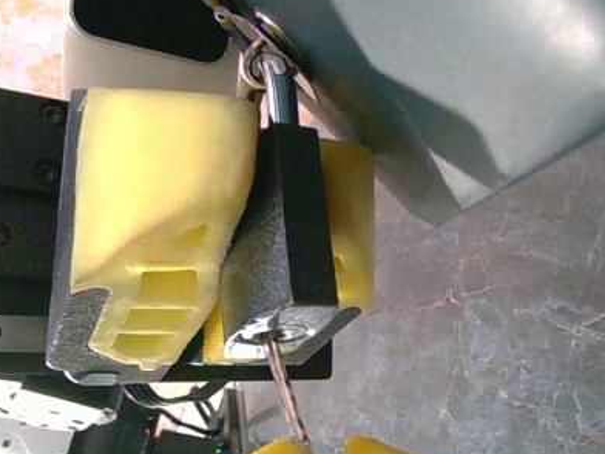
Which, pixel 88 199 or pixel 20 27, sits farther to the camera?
pixel 20 27

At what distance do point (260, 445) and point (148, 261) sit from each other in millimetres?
422

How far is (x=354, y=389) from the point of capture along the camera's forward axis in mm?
335

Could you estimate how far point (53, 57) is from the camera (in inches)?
27.45

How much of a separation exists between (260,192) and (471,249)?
0.639 feet

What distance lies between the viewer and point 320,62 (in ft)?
0.311

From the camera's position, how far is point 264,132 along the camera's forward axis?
0.089 meters

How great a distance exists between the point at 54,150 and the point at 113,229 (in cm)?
6.8

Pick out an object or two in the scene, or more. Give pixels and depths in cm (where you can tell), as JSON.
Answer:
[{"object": "thin silver shackle", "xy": [272, 74], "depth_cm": 9.8}, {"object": "padlock", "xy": [300, 220], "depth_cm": 8.3}, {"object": "key", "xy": [287, 394]}]

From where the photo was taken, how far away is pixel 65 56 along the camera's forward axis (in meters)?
0.167

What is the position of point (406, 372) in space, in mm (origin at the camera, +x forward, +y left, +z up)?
(284, -50, -70)

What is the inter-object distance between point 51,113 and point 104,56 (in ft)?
0.078

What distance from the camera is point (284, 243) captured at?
8.1 centimetres

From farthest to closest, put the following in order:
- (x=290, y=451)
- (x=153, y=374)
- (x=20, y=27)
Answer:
1. (x=20, y=27)
2. (x=153, y=374)
3. (x=290, y=451)

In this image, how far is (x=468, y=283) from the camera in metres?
0.258

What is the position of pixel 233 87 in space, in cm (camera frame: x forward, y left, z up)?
(17.3, 1.9, 3.9)

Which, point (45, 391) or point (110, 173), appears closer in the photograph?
point (110, 173)

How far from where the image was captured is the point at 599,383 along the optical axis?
0.170m
